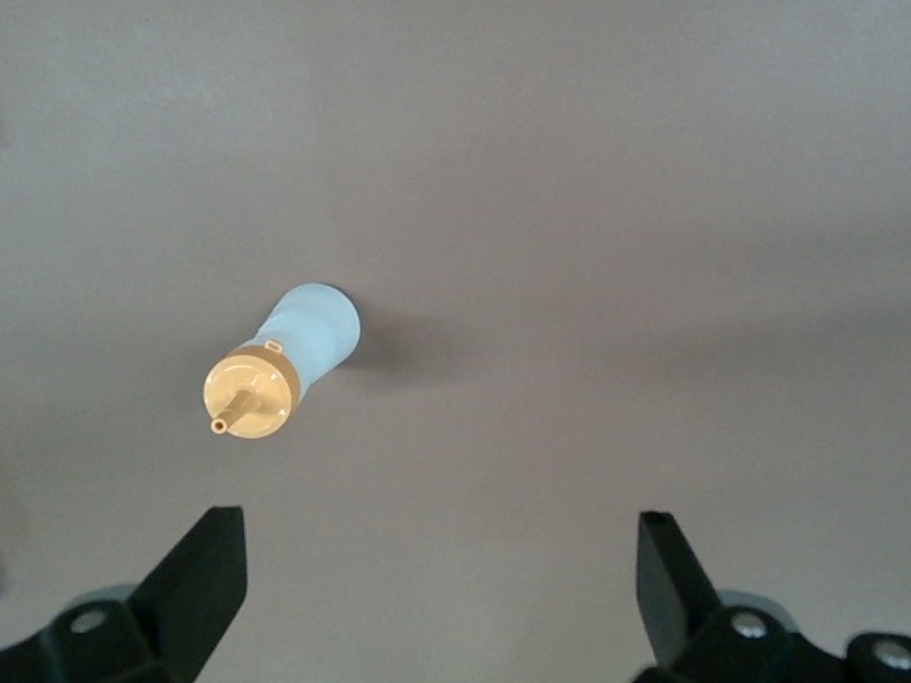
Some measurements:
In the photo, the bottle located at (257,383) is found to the left of the gripper.
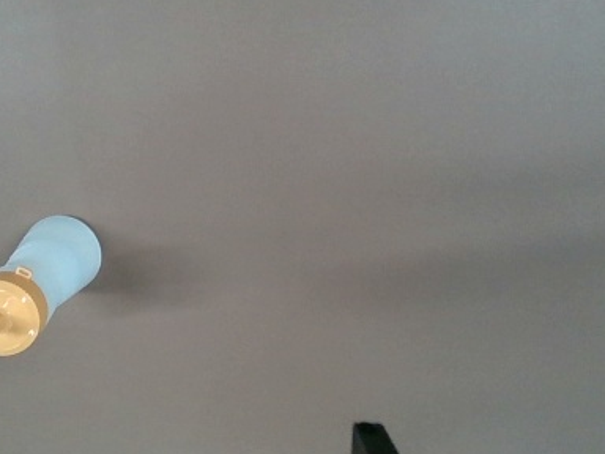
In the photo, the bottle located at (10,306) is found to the left of the gripper.
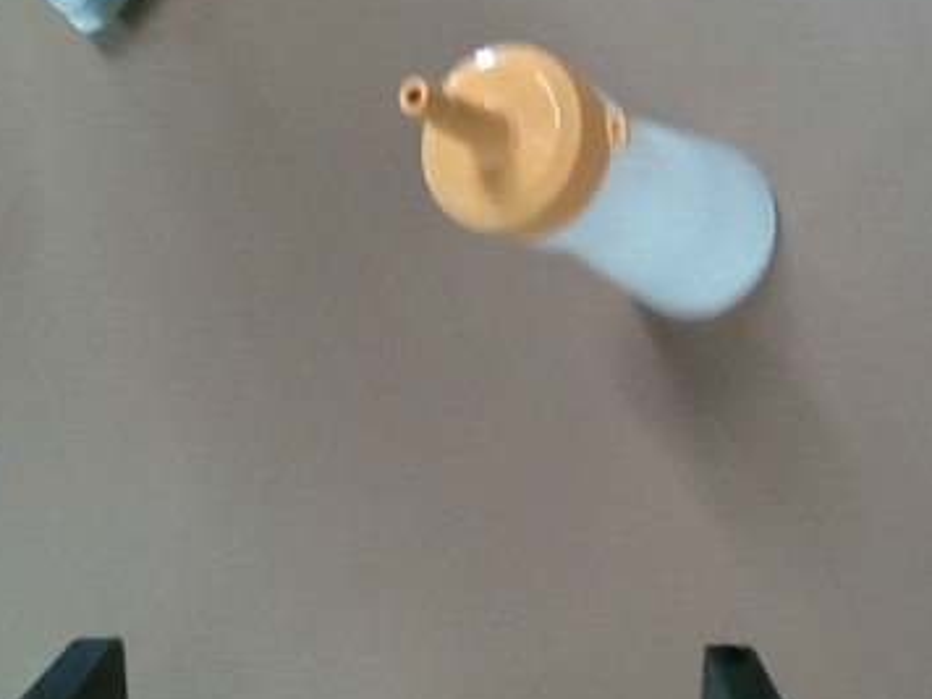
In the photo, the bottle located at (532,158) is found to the right of the gripper.
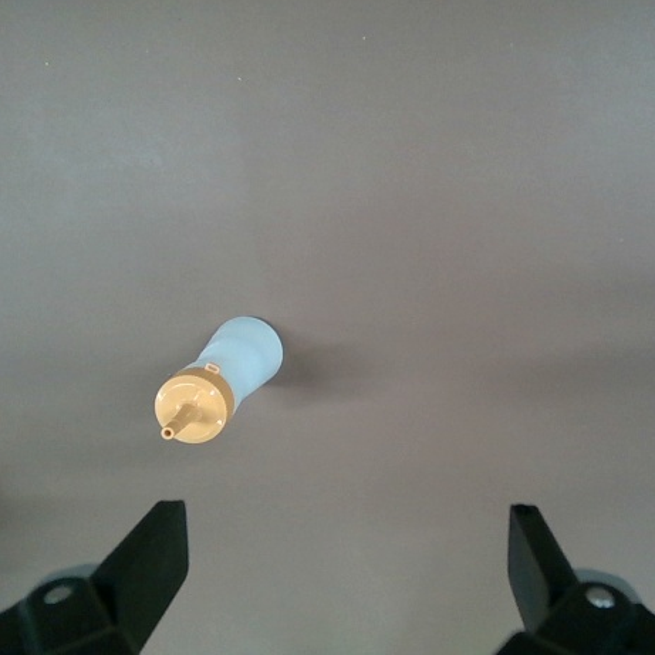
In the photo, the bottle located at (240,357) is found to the left of the gripper.
